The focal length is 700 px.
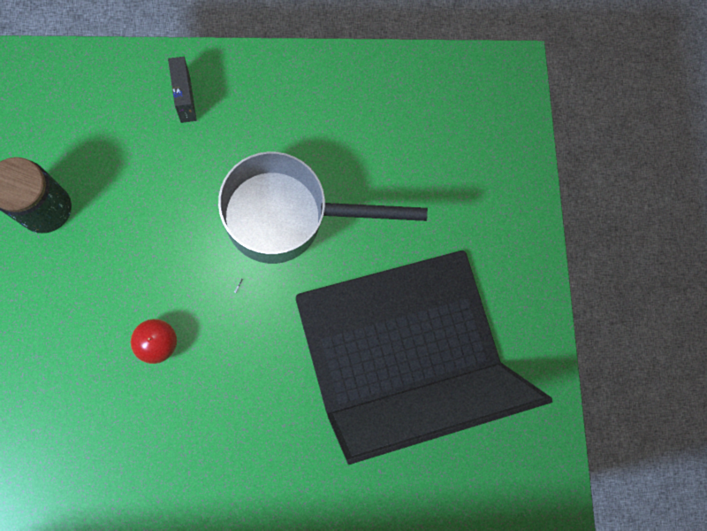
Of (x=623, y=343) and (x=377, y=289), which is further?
(x=623, y=343)

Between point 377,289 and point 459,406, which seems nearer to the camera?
point 459,406

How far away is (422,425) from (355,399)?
6.72 inches

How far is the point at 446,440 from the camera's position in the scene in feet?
3.857

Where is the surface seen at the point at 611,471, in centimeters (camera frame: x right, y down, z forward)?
(68.3, 54.5, 185.6)

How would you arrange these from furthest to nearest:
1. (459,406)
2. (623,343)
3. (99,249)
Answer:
1. (623,343)
2. (99,249)
3. (459,406)

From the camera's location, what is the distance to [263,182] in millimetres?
1225

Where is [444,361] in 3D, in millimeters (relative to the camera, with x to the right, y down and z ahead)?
(154, 163, 1188)

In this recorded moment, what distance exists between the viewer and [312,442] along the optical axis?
1.153 m

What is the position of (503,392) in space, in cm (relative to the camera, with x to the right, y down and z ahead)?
(22.9, 19.4, 107.1)

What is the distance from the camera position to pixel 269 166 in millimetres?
1200

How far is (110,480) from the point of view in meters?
1.111

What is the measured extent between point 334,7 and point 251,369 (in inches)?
50.06

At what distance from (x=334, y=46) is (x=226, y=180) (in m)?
0.355

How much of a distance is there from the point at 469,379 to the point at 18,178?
770 millimetres

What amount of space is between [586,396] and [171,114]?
130.7cm

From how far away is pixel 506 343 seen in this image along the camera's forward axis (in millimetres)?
1218

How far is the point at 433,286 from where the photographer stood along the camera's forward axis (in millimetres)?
1212

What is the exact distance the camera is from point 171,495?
111.6 cm

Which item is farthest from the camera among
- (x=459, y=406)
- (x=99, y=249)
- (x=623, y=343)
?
(x=623, y=343)

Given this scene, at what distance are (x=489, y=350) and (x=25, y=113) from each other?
897 millimetres

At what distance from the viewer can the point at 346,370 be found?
3.834 ft

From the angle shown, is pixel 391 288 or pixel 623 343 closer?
pixel 391 288
